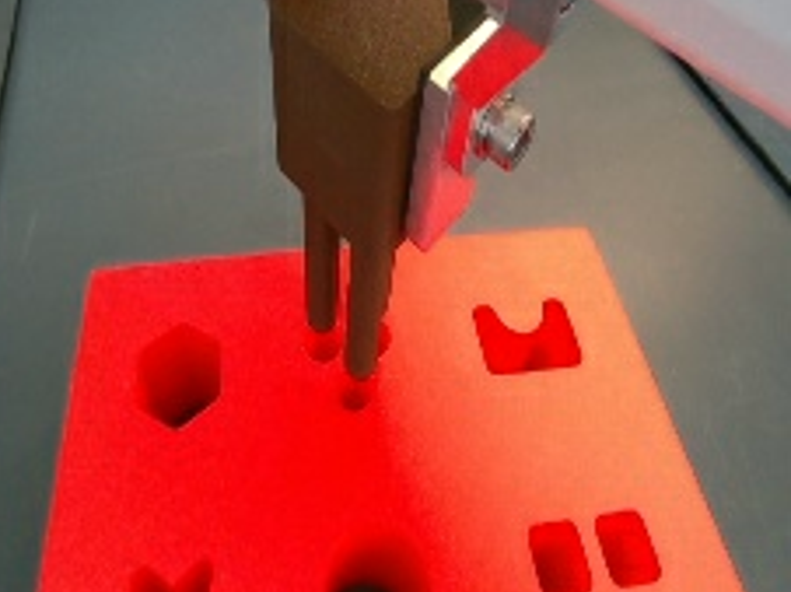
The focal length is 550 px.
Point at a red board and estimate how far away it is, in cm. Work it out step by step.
Pixel: (537, 520)
Endpoints: (61, 467), (687, 467)
Apparent span = 687 - 61 = 626 px
True span ≈ 22.8 cm
Distance from the camera = focal length · true span / apparent span = 550 · 22.8 / 626 = 20.0 cm
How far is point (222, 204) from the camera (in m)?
0.328
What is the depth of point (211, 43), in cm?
41.0
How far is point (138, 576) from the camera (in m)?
0.179
